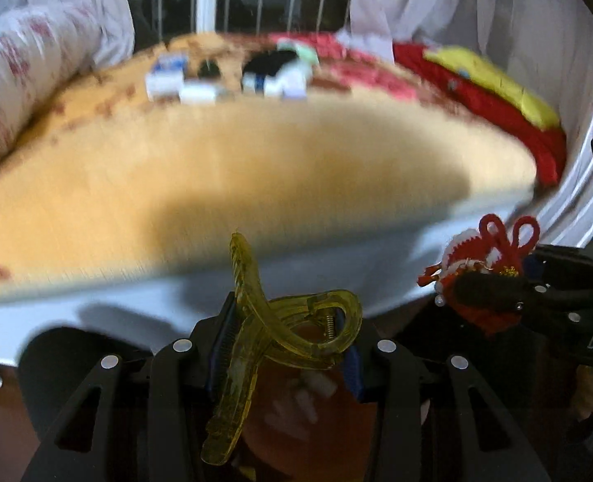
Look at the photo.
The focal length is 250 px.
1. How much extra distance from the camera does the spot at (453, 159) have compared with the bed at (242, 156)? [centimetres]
5.9 cm
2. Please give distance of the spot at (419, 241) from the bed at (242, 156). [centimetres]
27.0 cm
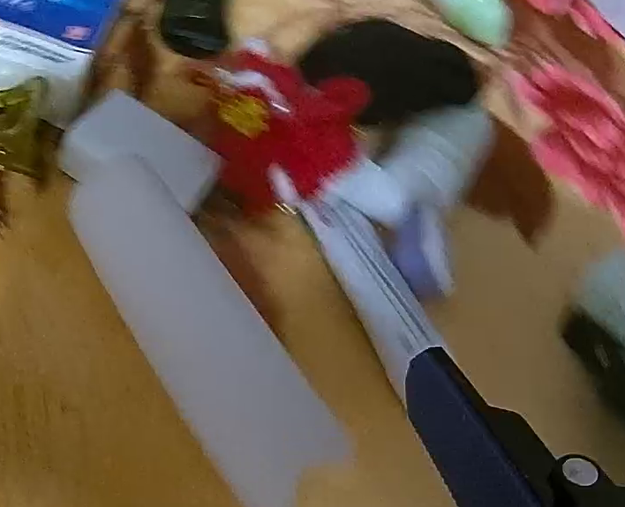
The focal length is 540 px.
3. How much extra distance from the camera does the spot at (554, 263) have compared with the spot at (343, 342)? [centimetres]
10.9 cm
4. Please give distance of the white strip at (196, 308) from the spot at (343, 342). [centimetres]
6.6 cm
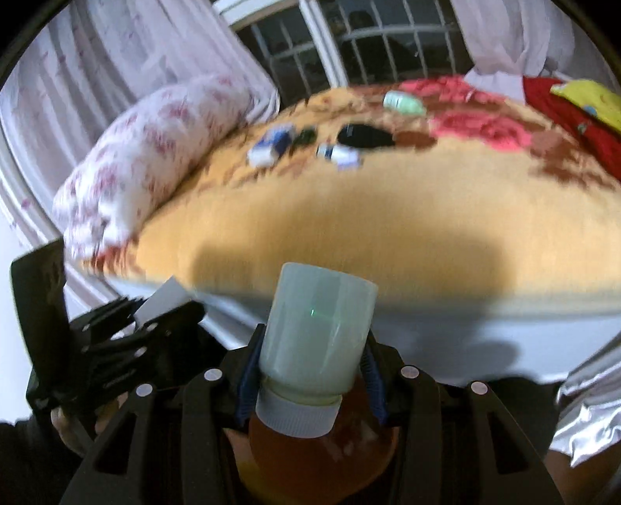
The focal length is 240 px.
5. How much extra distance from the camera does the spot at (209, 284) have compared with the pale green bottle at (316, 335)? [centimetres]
18.5 cm
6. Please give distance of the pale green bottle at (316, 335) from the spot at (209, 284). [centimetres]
22.1 cm
